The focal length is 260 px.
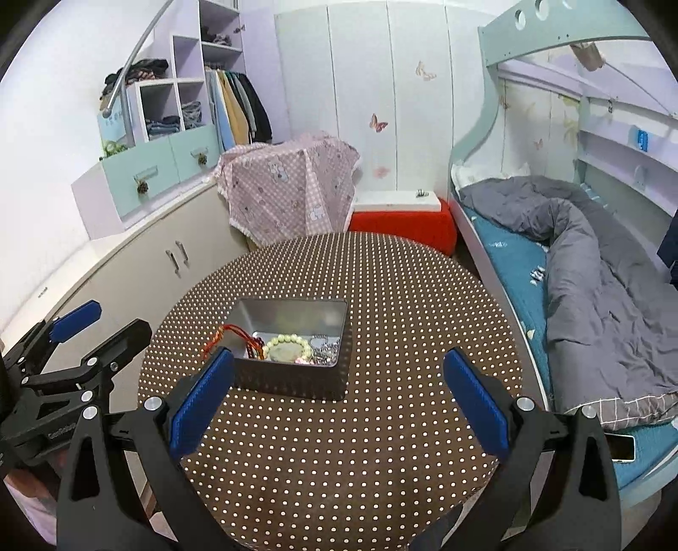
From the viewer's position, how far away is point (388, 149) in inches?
63.41

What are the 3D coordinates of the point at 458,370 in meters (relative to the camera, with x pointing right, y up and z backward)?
(0.048, -0.038, -0.092)

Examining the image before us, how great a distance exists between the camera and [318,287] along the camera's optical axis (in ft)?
1.420

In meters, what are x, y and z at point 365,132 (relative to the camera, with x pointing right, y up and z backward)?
(0.186, 0.970, -1.564)

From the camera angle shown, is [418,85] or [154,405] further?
[418,85]

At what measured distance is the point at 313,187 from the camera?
109.8cm

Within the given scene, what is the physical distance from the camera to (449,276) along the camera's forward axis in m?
0.417

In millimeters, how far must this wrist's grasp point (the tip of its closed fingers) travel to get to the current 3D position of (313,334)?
217

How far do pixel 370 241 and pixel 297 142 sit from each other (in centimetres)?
105.9

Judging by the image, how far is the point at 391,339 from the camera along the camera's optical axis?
0.325 metres

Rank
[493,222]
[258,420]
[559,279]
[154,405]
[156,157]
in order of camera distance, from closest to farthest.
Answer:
[154,405] → [258,420] → [559,279] → [156,157] → [493,222]

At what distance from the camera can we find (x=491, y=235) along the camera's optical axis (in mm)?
1057

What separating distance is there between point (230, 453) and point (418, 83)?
190.0cm

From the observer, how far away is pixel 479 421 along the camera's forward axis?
0.070m

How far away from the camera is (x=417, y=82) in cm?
128.9

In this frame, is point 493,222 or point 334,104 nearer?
point 493,222

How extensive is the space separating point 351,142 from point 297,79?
0.601 meters

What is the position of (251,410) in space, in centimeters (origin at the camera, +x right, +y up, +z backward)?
(-9.7, -15.2, -25.8)

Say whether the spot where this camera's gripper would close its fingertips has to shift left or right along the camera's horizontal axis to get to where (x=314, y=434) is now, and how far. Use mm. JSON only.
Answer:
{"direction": "left", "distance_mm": 25}

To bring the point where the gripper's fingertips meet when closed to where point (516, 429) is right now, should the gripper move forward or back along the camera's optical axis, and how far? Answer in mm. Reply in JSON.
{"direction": "back", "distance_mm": 75}

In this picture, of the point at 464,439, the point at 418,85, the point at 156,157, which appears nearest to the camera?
the point at 464,439

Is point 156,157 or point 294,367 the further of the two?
point 156,157

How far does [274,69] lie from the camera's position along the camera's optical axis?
50.44 inches

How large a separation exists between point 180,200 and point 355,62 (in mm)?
1365

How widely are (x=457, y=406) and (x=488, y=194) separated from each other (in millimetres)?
1378

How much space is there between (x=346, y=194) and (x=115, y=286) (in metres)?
1.284

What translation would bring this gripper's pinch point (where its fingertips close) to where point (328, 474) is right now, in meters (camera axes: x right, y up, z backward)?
(-0.010, -0.149, -0.065)
